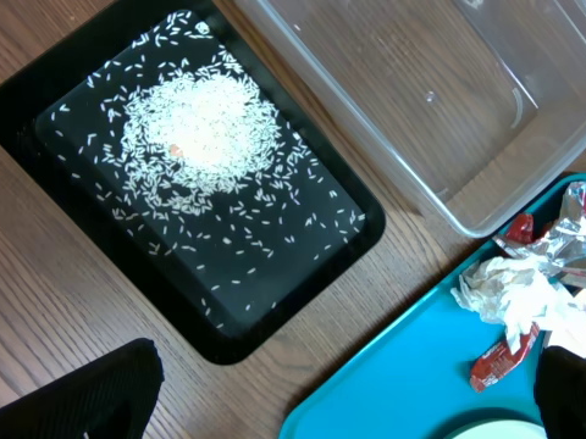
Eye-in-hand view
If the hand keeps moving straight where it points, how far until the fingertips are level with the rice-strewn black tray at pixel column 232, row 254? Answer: 0.228 metres
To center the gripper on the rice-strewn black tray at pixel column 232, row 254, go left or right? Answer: left
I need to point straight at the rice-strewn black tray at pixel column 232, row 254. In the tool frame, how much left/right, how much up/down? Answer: left: 0.102 metres and down: 0.107 metres
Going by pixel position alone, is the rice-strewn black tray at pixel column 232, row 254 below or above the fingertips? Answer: above
